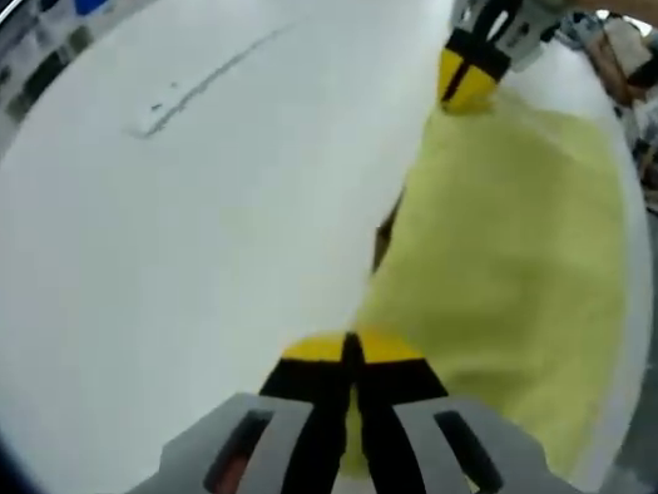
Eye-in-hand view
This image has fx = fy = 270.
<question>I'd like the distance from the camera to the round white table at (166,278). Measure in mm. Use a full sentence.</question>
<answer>The camera sees the round white table at (166,278) at a depth of 146mm.</answer>
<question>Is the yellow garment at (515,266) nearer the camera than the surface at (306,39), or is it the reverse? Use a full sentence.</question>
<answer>Checking the yellow garment at (515,266) against the surface at (306,39), the one with less depth is the yellow garment at (515,266).</answer>
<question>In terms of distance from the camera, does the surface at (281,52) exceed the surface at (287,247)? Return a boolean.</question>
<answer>true</answer>
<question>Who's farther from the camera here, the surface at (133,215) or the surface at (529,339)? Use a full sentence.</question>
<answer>Checking the surface at (133,215) against the surface at (529,339), the farther from the camera turns out to be the surface at (133,215).</answer>
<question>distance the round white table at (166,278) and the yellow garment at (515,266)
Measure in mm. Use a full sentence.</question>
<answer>The vector from the round white table at (166,278) to the yellow garment at (515,266) has a length of 225mm.</answer>
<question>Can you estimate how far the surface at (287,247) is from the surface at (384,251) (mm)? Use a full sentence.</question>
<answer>The straight-line distance between the surface at (384,251) and the surface at (287,247) is 56mm.</answer>
